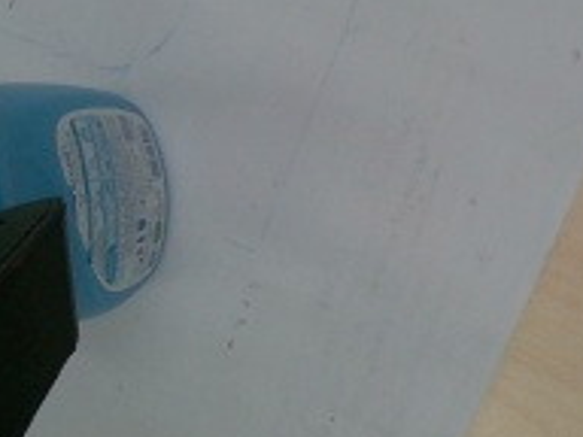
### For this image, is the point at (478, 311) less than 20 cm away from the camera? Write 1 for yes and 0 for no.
0

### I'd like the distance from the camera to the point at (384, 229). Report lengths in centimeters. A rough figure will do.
Around 30 cm.

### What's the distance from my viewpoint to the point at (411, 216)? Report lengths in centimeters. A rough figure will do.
Around 30 cm.

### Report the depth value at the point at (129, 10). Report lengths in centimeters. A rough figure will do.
Around 30 cm.

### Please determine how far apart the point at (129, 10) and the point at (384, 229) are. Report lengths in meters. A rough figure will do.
Around 0.15 m.

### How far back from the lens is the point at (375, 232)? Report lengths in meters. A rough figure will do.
Around 0.30 m.

